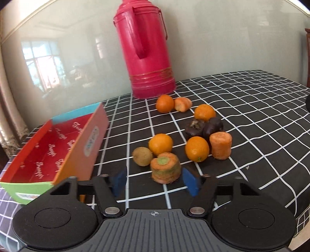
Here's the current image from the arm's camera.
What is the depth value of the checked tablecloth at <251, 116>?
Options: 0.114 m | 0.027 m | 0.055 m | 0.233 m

0.233 m

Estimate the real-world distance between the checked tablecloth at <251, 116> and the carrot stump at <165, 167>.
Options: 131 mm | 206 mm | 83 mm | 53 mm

206 mm

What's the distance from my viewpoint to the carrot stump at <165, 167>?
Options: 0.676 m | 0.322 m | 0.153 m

0.153 m

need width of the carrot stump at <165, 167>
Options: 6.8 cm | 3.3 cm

3.3 cm

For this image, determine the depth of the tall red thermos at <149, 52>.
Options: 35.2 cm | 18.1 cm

35.2 cm

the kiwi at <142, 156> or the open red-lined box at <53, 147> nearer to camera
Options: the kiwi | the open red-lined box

the kiwi

